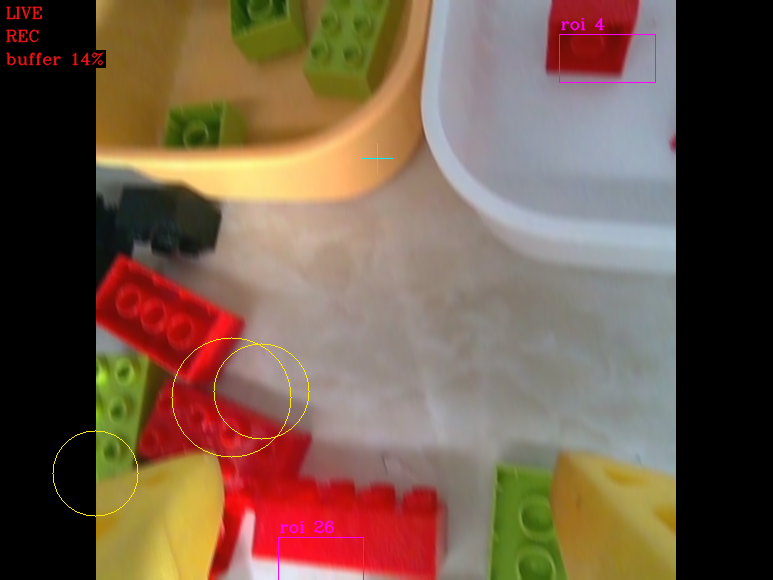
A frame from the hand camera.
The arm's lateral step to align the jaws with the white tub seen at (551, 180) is 7.0 cm to the right.
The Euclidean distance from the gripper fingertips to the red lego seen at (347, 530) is 8.7 cm.
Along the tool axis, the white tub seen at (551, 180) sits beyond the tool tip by 13.9 cm.
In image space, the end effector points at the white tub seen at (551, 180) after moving up.
